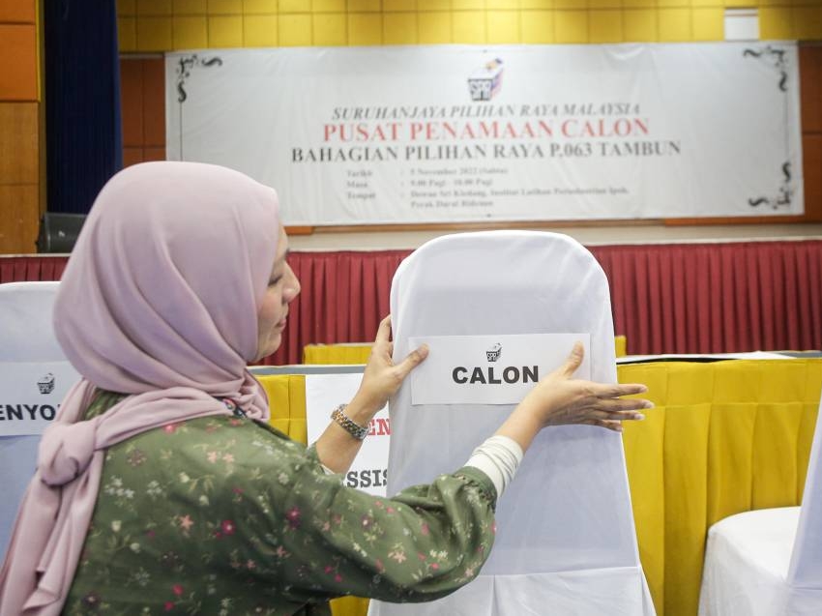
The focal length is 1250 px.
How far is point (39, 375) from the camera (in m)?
2.481
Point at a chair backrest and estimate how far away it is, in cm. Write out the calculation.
Location: (562, 457)
Endpoints: (469, 234), (568, 568)
Span in pixels = sqrt((568 - 469)^2 + (568 - 234)^2) = 348 px
Real span ≈ 61.5 cm
Distance = focal length * real span / span in pixels = 1250 * 61.5 / 348 = 220.9 cm
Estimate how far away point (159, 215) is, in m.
1.748
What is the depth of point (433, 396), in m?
2.191
